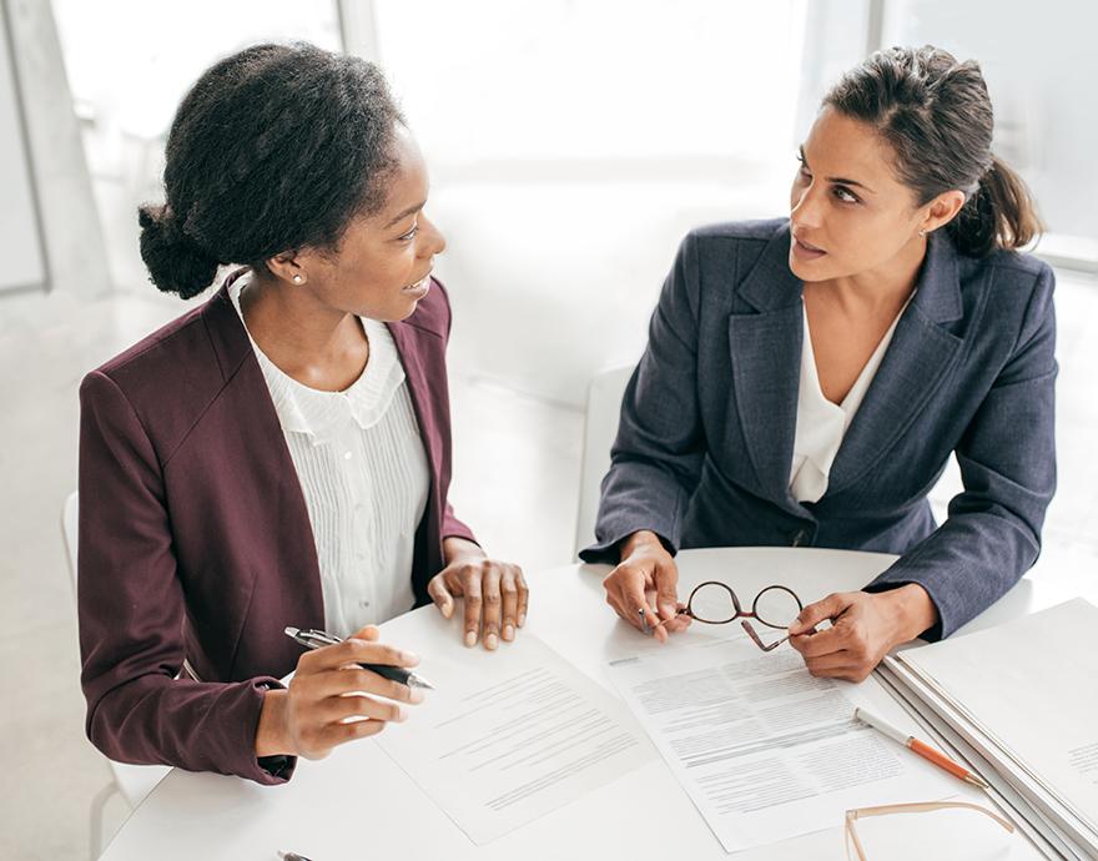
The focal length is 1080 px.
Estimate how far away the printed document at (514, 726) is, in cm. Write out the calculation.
Opposite edges: (399, 618), (574, 801)
Physical size across the view: about 25.0 cm
Size in pixels = sqrt((574 - 399)^2 + (801 - 618)^2) = 253 px
Depth = focal length * physical size / size in pixels = 1080 * 25.0 / 253 = 106.7 cm
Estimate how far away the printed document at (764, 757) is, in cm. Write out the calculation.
Opposite edges: (610, 664), (959, 792)
Physical size across the view: about 36.6 cm
Size in pixels = sqrt((959 - 610)^2 + (792 - 664)^2) = 372 px
Depth = focal length * physical size / size in pixels = 1080 * 36.6 / 372 = 106.3 cm
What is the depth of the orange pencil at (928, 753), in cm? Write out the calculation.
Opposite edges: (854, 711), (986, 786)
Physical size across the view: about 14.6 cm
Size in pixels = sqrt((986 - 854)^2 + (786 - 711)^2) = 152 px
Depth = focal length * physical size / size in pixels = 1080 * 14.6 / 152 = 103.7 cm
